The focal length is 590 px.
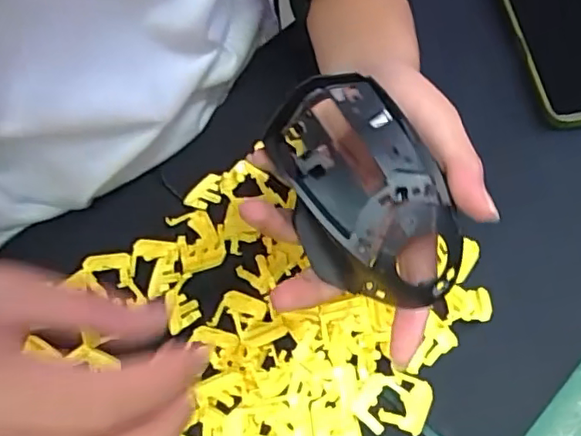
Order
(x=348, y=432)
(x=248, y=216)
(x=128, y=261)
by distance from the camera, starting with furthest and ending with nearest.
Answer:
(x=128, y=261) > (x=348, y=432) > (x=248, y=216)

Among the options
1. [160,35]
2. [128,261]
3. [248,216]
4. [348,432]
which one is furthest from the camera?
[128,261]

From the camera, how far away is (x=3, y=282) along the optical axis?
0.751 feet

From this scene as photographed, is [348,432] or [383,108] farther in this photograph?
[348,432]

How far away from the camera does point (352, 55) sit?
334mm

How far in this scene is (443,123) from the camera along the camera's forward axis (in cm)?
27.3

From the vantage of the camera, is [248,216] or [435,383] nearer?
[248,216]

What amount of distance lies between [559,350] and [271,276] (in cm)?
17.8

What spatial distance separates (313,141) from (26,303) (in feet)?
0.43

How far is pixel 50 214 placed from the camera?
16.05 inches

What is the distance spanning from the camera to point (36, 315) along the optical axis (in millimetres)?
217

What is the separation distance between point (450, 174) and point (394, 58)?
0.08m

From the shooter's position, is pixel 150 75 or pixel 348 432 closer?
pixel 348 432

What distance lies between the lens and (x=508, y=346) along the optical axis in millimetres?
330

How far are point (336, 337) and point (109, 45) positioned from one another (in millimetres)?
196

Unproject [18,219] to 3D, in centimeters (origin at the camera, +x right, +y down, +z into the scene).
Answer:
(-17.3, 0.2, 41.2)

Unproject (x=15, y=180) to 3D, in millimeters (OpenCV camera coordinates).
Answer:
(-163, -22, 386)

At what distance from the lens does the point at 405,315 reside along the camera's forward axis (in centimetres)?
28.3

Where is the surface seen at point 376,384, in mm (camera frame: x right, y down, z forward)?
(48, 92, 317)

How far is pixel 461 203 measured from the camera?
0.852 ft

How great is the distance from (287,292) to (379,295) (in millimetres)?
45

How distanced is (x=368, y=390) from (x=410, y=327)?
5.6 cm

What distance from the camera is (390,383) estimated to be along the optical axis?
319mm
